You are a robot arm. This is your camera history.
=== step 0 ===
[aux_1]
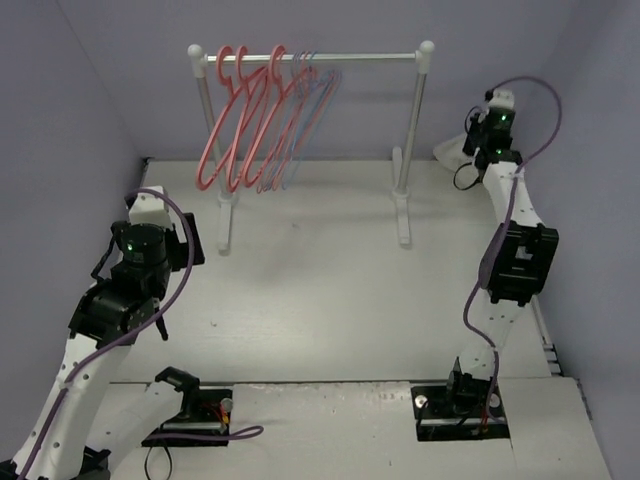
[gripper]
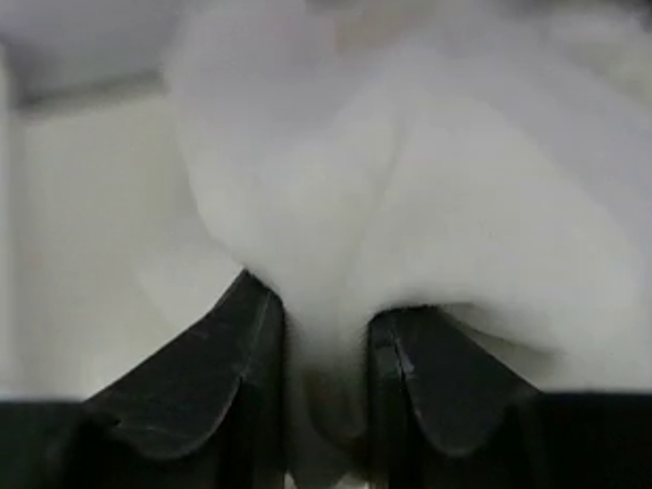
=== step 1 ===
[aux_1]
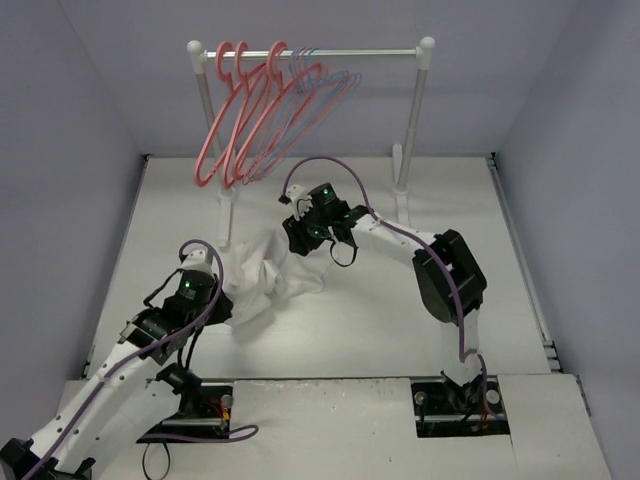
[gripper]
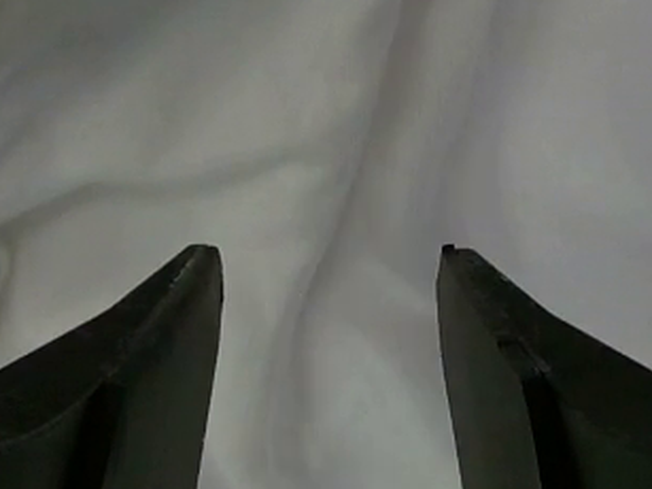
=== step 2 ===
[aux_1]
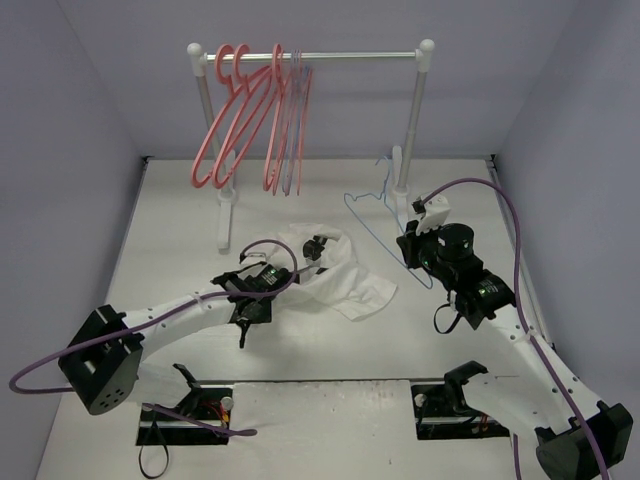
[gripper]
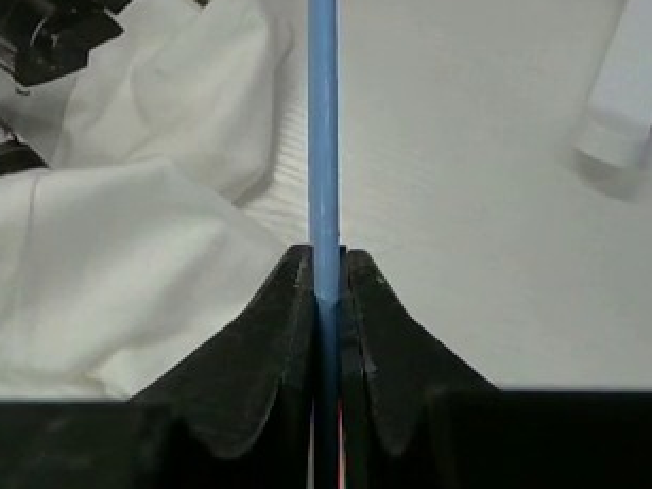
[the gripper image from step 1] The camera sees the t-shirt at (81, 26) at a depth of 17.5cm.
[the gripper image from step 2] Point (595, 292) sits 36.1cm from the camera.
